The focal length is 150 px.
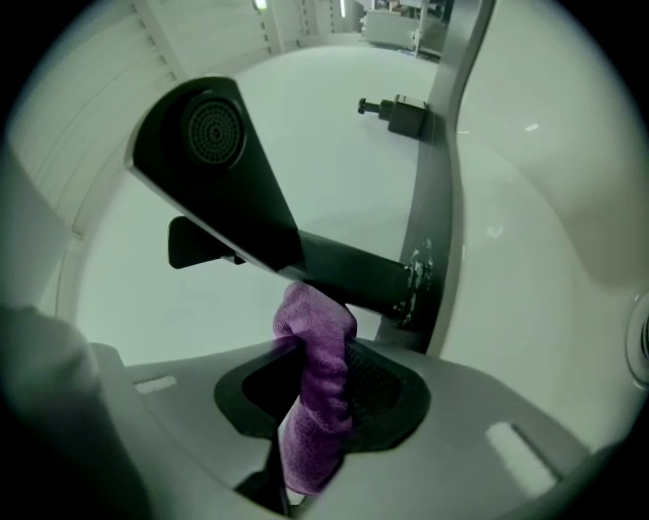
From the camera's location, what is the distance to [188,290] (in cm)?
19.2

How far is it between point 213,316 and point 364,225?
0.24 metres

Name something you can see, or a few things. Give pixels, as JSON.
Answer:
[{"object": "cloth", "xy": [314, 396]}]

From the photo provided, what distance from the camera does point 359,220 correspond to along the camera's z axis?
0.20 meters

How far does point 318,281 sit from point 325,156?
233mm

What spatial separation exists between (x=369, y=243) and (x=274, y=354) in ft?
0.53

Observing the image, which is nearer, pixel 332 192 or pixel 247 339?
pixel 247 339

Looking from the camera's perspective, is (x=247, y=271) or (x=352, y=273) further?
(x=247, y=271)

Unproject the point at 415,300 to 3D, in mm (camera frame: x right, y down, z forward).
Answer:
(62, 28, 95)

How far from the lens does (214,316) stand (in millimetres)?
179

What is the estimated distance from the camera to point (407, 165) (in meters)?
0.22

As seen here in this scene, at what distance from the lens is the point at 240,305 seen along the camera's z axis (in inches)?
7.11

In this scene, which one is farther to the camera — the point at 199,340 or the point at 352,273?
the point at 199,340

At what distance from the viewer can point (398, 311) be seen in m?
0.10

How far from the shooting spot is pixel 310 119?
279 mm

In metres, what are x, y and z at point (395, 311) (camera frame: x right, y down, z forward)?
(0.049, 0.036, 0.098)

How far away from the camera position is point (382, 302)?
0.326ft

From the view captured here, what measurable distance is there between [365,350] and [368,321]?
0.09 meters
